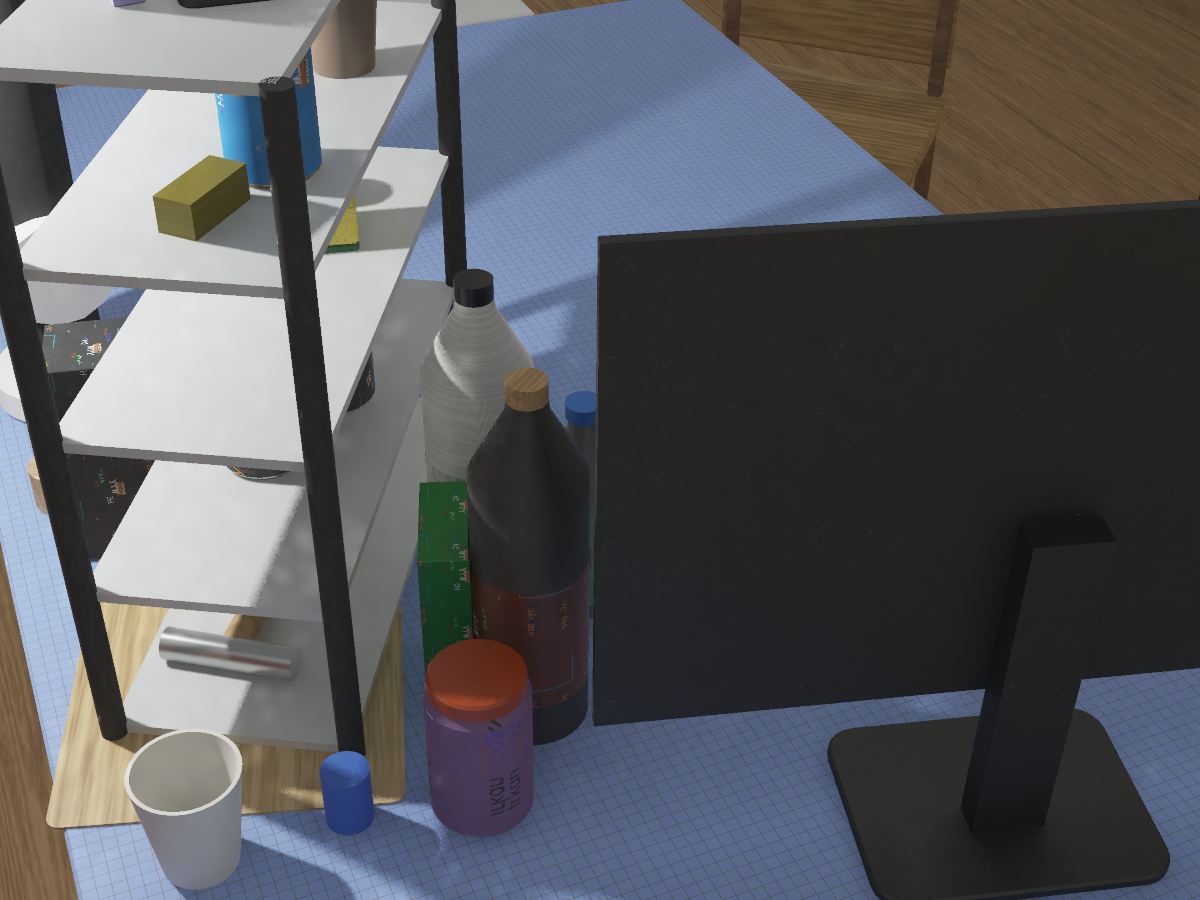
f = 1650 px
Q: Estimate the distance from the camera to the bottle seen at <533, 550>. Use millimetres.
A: Around 1159 millimetres
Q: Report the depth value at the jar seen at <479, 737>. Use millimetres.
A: Around 1135 millimetres
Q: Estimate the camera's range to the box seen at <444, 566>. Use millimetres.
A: Around 1193 millimetres
